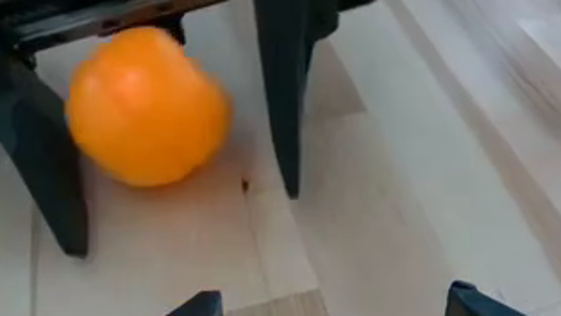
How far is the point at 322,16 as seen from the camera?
7.88 inches

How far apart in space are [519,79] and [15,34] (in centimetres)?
20.3

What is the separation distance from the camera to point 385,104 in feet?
0.813

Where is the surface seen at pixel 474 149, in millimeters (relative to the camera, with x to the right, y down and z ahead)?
(76, -3, 228)

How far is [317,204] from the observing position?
0.210 metres

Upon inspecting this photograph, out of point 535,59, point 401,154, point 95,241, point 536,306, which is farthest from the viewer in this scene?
point 535,59

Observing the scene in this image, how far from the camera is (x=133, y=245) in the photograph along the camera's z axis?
0.200m

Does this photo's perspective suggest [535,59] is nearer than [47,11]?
No

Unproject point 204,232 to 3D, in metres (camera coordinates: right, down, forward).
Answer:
(-0.027, 0.027, 0.203)

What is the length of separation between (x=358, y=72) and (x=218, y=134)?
9.0 centimetres

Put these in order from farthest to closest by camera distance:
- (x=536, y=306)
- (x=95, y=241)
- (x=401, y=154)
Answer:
(x=401, y=154) > (x=95, y=241) > (x=536, y=306)

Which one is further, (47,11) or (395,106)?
(395,106)

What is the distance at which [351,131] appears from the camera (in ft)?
0.777

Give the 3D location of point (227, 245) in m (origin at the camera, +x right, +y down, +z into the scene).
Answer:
(-0.018, 0.031, 0.199)

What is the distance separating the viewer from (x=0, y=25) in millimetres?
204

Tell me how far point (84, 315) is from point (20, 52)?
0.320 ft

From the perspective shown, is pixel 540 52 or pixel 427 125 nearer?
pixel 427 125

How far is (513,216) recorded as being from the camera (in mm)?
203

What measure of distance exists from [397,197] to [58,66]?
0.169m

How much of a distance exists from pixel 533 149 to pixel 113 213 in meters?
0.162

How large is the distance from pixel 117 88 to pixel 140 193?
0.050 metres

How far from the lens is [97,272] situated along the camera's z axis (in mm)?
193

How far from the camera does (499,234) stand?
198 mm
